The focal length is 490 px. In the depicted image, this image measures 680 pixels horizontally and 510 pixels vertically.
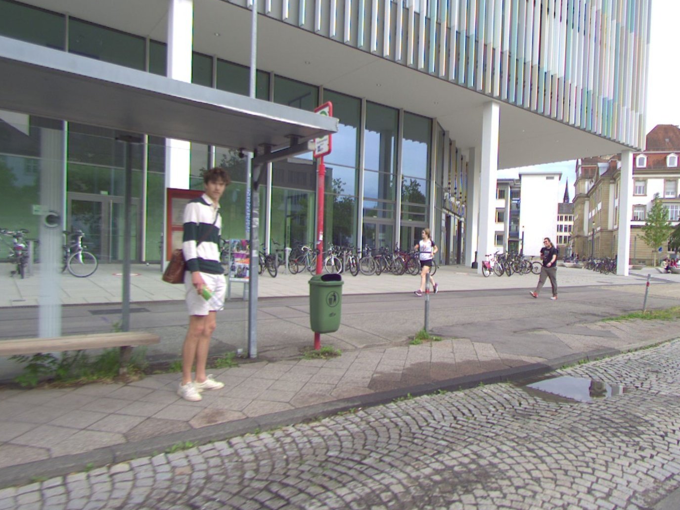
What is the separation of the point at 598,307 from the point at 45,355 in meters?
11.5

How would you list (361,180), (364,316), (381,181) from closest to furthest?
(364,316), (361,180), (381,181)

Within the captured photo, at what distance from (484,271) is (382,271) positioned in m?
6.08

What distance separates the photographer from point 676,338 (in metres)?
8.23

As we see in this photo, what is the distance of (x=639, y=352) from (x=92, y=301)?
30.9 ft

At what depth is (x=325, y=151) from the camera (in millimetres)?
6315

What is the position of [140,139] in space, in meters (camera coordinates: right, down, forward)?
(-1.97, -1.11, 5.12)

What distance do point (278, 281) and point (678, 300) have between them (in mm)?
12333

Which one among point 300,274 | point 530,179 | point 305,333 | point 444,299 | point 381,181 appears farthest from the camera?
point 530,179

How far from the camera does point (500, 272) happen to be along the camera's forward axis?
864 inches

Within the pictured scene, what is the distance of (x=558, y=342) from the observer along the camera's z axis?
7307 mm

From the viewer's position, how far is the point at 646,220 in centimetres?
7167

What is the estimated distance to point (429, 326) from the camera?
8.24 meters

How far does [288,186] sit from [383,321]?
1396 centimetres

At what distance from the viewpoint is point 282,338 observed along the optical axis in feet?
22.2

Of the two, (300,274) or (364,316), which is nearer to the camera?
(364,316)

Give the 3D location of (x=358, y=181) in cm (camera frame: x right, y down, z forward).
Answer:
(94, -341, 2381)

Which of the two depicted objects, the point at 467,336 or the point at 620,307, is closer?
the point at 467,336

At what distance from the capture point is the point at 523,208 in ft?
231

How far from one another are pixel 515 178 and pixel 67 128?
69.4 metres

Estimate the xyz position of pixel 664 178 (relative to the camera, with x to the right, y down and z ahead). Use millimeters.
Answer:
(51418, -11698, 73410)

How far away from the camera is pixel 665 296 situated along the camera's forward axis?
15338mm
